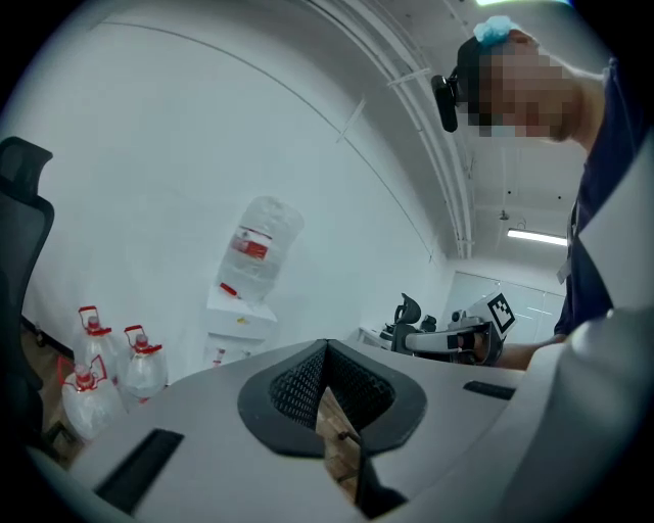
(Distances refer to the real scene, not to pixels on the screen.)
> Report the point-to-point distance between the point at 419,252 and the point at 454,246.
approx. 76.6 inches
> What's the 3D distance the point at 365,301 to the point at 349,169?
approx. 43.9 inches
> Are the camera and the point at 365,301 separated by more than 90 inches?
nope
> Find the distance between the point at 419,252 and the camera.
approx. 76.1 inches
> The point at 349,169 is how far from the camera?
approx. 40.2 inches
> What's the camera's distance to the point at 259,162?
approx. 26.7 inches
